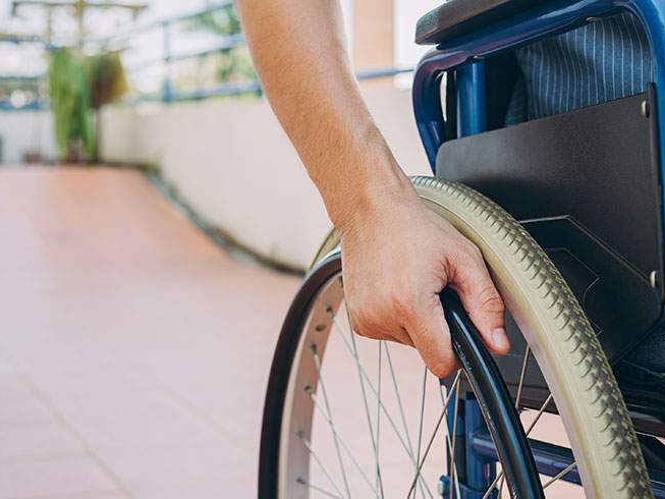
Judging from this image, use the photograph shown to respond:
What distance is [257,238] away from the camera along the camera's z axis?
582 cm

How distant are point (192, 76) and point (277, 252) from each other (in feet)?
7.51

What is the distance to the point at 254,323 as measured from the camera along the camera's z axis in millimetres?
3912

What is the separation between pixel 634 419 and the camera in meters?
0.77

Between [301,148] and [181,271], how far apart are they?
466 centimetres

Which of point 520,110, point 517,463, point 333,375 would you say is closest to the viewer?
point 517,463

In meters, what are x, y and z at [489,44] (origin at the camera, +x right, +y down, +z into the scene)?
(0.13, -0.17, 0.85)

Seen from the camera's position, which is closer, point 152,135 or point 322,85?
point 322,85

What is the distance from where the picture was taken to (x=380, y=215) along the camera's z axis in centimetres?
74

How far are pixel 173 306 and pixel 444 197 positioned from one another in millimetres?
3585

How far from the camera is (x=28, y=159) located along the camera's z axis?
386 inches

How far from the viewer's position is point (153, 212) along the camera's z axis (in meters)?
6.67

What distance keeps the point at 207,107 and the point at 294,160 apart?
1348mm

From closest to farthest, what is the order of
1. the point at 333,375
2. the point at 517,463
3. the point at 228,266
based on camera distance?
1. the point at 517,463
2. the point at 333,375
3. the point at 228,266

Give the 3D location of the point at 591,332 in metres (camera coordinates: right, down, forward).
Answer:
(0.17, 0.05, 0.69)

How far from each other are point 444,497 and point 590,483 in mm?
442

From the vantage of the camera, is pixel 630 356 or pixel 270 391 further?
pixel 270 391

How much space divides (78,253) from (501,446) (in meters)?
5.23

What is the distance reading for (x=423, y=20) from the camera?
922 millimetres

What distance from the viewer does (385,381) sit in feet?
9.38

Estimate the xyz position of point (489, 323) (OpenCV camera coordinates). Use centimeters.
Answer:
(11, 5, 73)

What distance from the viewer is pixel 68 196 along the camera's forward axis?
697 cm

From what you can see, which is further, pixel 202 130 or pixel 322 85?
pixel 202 130
